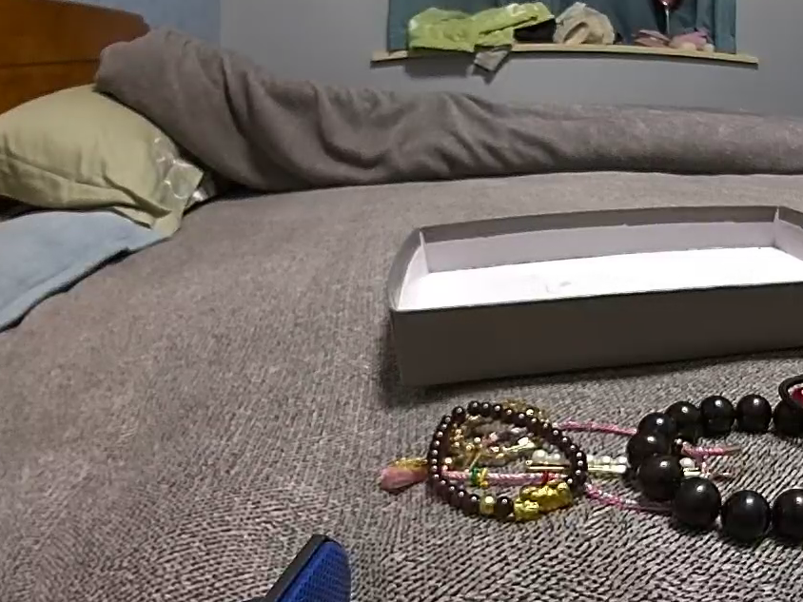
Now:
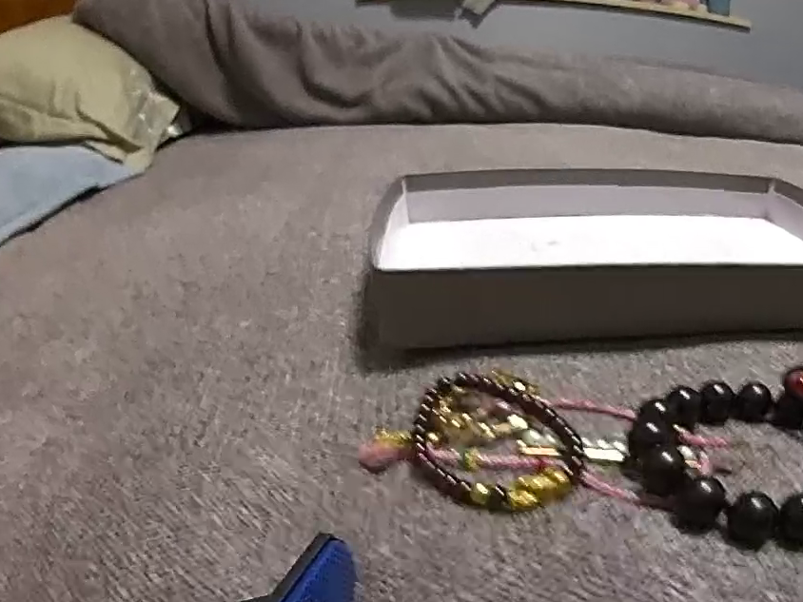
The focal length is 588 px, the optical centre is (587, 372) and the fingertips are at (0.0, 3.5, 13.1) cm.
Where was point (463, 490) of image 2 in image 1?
[472, 503]
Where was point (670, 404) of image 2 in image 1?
[669, 418]
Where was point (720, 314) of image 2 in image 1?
[726, 336]
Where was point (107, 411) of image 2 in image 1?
[146, 450]
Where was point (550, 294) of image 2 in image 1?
[556, 327]
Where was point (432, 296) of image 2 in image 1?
[448, 333]
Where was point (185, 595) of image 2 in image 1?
[214, 599]
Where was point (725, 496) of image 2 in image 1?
[718, 497]
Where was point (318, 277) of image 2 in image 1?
[343, 325]
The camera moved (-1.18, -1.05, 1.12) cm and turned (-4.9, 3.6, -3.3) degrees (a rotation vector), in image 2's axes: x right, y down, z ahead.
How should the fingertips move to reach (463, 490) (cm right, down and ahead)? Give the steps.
Same point in image 1: (472, 503)
Lens distortion: small
With the camera's turn undone = (472, 503) rotated by (4.9, -3.6, 3.3) degrees = (429, 445)
Shift in y = 445 − 490 = -45 px
Pixels from centre = 445 − 372 = 73 px
Depth = (focal length × move down − pixels from centre × move ahead) / shift = (588 × (-1.05) − 73 × 1.12) / (-45) = (-617.4 − 81.76) / (-45) = -699.16 / (-45) = 15.5 cm
Right of the camera ≈ -3.4 cm
Down from the camera ≈ 3.2 cm
From the fingertips = (right, down, depth) − fingertips = (-3.4, 3.2, 15.5) − (0.0, 3.5, 13.1) = (-3.4, -0.3, 2.4) cm
Between the fingers? no
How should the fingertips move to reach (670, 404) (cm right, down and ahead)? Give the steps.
Same point in image 1: (669, 418)
Lens distortion: small
With the camera's turn undone = (669, 418) rotated by (4.9, -3.6, 3.3) degrees = (630, 371)
Shift in x = 630 − 670 = -40 px
Pixels from centre = 630 − 587 = 43 px
Depth = (focal length × move right − pixels from centre × move ahead) / shift = (588 × (-1.18) − 43 × 1.12) / (-40) = (-693.84 − 48.16) / (-40) = -742 / (-40) = 18.6 cm
Right of the camera = (x − centre x) × depth / focal length = (670 − 587) × 18.6 / 588 = 2.6 cm
Down from the camera = (y − centre y) × depth / focal length = (404 − 372) × 18.6 / 588 = 1.0 cm
From the fingertips = (right, down, depth) − fingertips = (2.6, 1.0, 18.6) − (0.0, 3.5, 13.1) = (2.6, -2.5, 5.5) cm
Between the fingers? no
